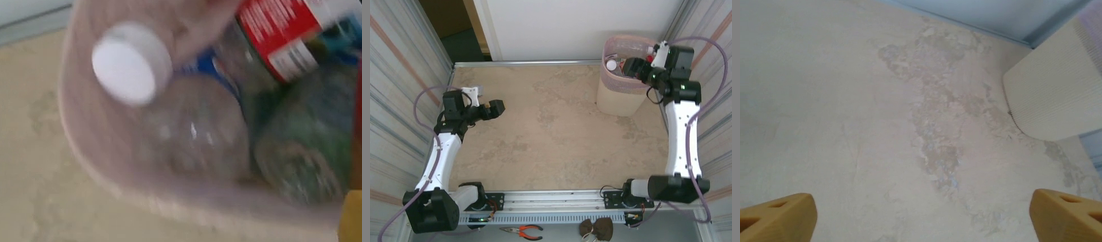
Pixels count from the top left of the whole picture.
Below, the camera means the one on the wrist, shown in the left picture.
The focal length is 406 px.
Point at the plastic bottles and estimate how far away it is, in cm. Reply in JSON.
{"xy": [302, 14], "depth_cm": 23.4}
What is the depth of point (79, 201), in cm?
52.8
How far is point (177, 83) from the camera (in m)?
0.231
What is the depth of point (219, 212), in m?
0.152
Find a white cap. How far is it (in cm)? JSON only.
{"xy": [130, 63], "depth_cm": 20.2}
